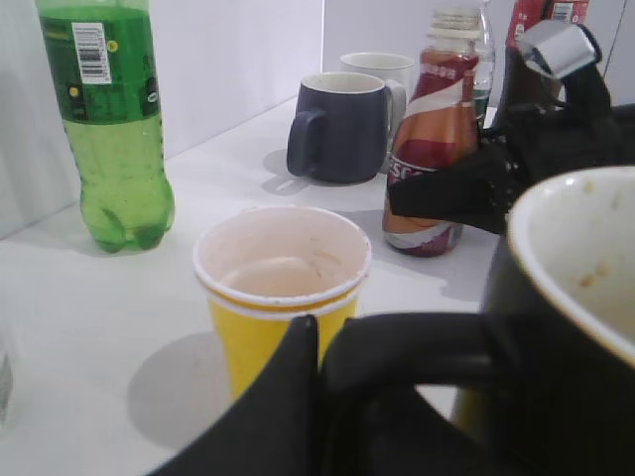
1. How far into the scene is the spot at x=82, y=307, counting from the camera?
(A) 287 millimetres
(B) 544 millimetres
A
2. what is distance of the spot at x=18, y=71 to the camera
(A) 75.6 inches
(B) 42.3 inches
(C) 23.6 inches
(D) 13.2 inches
D
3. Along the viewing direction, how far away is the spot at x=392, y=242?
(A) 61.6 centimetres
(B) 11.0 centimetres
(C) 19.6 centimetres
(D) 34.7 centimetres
D
